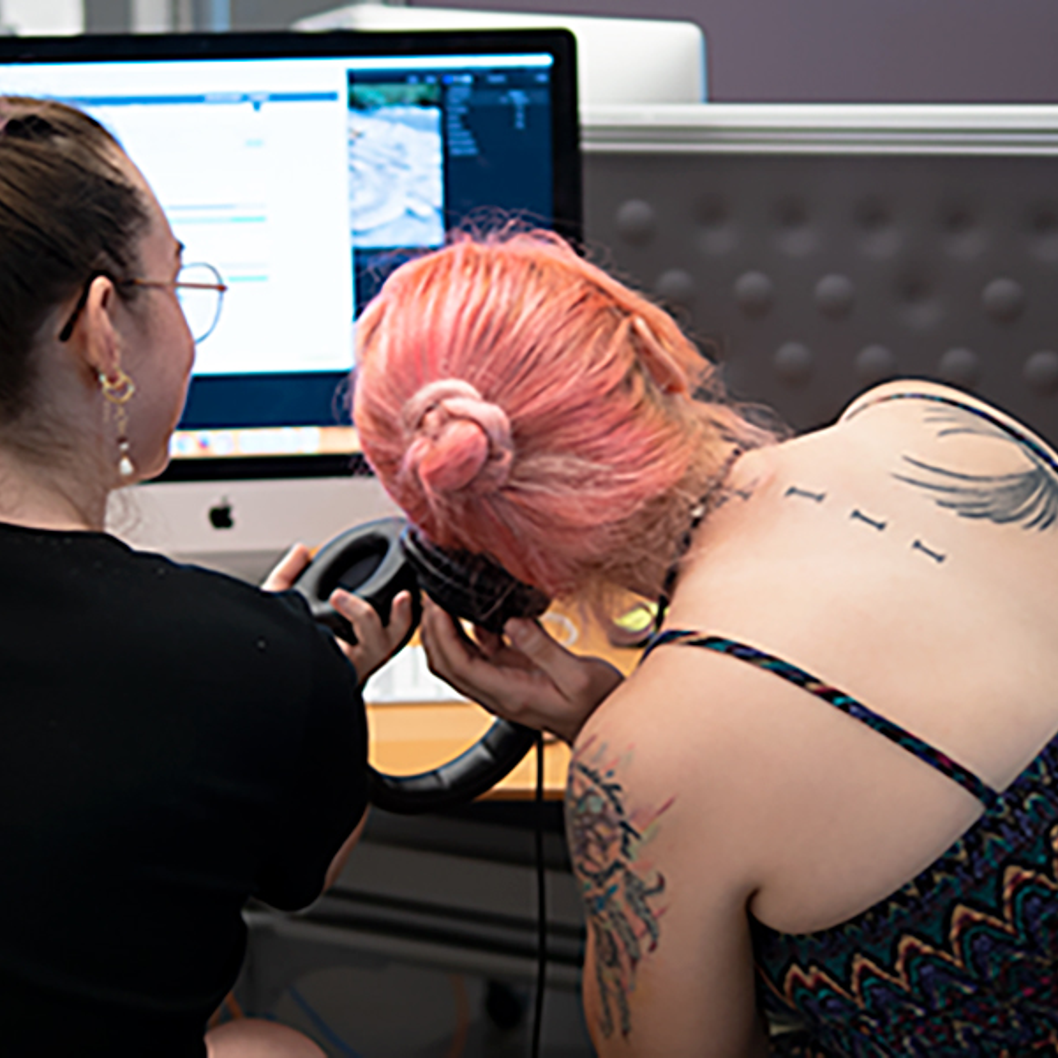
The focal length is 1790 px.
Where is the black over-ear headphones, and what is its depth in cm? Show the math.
Pixel: (457, 593)
Edges: (383, 519), (478, 794)
Size in the image = sqrt((478 - 383)**2 + (794 - 519)**2) = 291 px
True size ~ 17.6 cm
Depth = focal length * true size / size in the image = 1790 * 17.6 / 291 = 108.3 cm
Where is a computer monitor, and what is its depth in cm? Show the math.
Pixel: (304, 231)
Edges: (182, 554), (378, 36)
Size in the image = sqrt((378 - 182)**2 + (554 - 36)**2) = 554 px
True size ~ 40.4 cm
Depth = focal length * true size / size in the image = 1790 * 40.4 / 554 = 130.5 cm
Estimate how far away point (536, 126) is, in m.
1.292
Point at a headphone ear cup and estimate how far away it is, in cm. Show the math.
Pixel: (471, 584)
Edges: (402, 545), (538, 616)
Size in the image = sqrt((538 - 402)**2 + (616 - 545)**2) = 153 px
True size ~ 9.0 cm
Depth = focal length * true size / size in the image = 1790 * 9.0 / 153 = 105.3 cm
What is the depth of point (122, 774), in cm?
81.5
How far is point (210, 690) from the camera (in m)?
0.832
